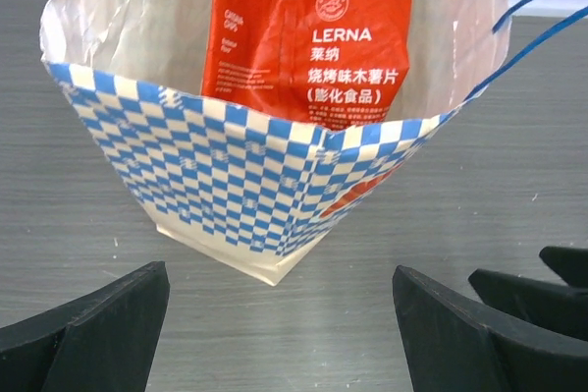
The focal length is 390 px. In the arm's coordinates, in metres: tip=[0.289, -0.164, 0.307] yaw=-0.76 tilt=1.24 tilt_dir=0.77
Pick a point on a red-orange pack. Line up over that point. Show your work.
Red-orange pack: pixel (309, 50)
Spot straight below the gripper: (254, 336)
Gap right in the picture: about 0.032 m
Gap up in the picture: about 0.210 m
Picture right, in the arm's axes = (cos(yaw), sin(yaw)) = (cos(-0.76), sin(-0.76)) = (0.725, -0.689)
Picture up, in the arm's axes = (-sin(yaw), cos(yaw)) = (0.689, 0.725)
Move = gap right * picture right + gap up * picture up = 0.032 * (0.725, -0.689) + 0.210 * (0.689, 0.725) = (0.168, 0.130) m
New position = tip + move = (0.289, -0.164) + (0.168, 0.130) = (0.457, -0.034) m
Length of the move = sqrt(0.168^2 + 0.130^2) = 0.212 m
Lined up before moving (within 0.02 m)? 0.212 >= 0.02, so no
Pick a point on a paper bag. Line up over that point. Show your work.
Paper bag: pixel (244, 178)
Spot straight below the gripper: (254, 336)
Gap right in the picture: about -0.016 m
Gap up in the picture: about 0.083 m
Picture right, in the arm's axes = (cos(yaw), sin(yaw)) = (cos(-0.76), sin(-0.76)) = (0.725, -0.689)
Picture up, in the arm's axes = (-sin(yaw), cos(yaw)) = (0.689, 0.725)
Move = gap right * picture right + gap up * picture up = -0.016 * (0.725, -0.689) + 0.083 * (0.689, 0.725) = (0.046, 0.071) m
New position = tip + move = (0.289, -0.164) + (0.046, 0.071) = (0.335, -0.093) m
Length of the move = sqrt(0.046^2 + 0.071^2) = 0.085 m
Lined up before moving (within 0.02 m)? 0.085 >= 0.02, so no
